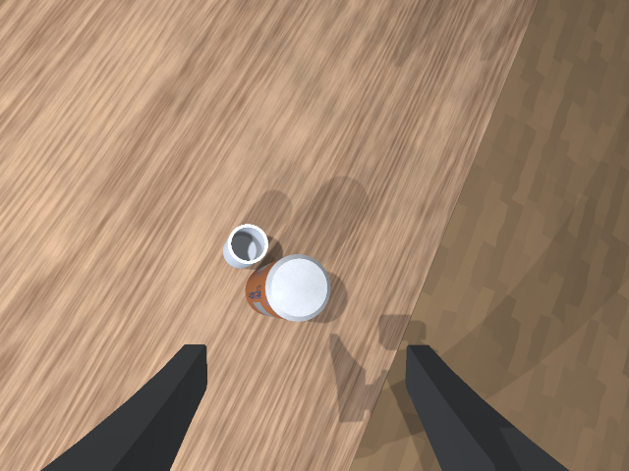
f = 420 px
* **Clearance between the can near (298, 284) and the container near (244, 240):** 0.3 inches
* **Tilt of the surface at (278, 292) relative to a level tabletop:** 0 deg
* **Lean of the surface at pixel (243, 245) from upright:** 90 deg
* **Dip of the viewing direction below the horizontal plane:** 72 deg
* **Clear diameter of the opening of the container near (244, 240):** 1.2 inches
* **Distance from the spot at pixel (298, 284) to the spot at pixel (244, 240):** 5.4 inches
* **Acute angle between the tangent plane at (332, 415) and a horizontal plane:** 0 deg
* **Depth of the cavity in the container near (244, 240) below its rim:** 2.2 inches
